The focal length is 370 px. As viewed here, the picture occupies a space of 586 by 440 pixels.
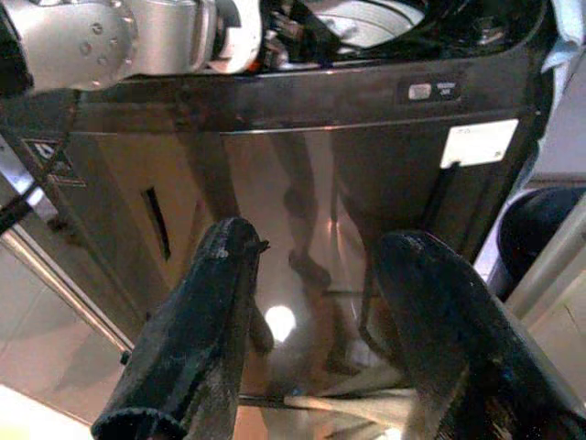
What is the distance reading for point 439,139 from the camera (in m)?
0.366

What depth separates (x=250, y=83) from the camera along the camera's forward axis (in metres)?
0.325

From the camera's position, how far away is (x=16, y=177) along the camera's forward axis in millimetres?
437

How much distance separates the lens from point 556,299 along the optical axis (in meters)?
0.433

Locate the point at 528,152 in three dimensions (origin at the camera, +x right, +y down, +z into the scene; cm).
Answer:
(25.7, -7.0, 40.1)

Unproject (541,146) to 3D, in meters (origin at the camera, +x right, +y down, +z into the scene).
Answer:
(0.271, -0.078, 0.401)

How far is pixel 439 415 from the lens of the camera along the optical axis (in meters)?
0.068

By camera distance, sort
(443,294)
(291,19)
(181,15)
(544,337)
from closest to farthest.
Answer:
(443,294), (181,15), (291,19), (544,337)

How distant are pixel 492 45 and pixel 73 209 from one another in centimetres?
50.0

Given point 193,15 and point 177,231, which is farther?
point 177,231

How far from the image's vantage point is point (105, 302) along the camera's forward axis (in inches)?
24.37

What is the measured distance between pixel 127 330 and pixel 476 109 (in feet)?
2.152

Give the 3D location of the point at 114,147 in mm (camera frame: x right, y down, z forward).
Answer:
(-185, -72, 378)

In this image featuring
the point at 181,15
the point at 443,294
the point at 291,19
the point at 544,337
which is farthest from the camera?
the point at 544,337

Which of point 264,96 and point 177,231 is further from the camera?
point 177,231

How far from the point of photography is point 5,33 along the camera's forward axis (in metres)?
0.165

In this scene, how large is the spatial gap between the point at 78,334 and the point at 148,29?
58.1 centimetres

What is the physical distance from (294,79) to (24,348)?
0.539 metres

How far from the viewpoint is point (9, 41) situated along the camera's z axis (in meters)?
0.167

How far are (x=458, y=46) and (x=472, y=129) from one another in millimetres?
80

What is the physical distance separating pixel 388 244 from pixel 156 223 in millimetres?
412

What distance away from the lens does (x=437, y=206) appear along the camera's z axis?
425mm

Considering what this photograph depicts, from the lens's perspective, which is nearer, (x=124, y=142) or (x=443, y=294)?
(x=443, y=294)
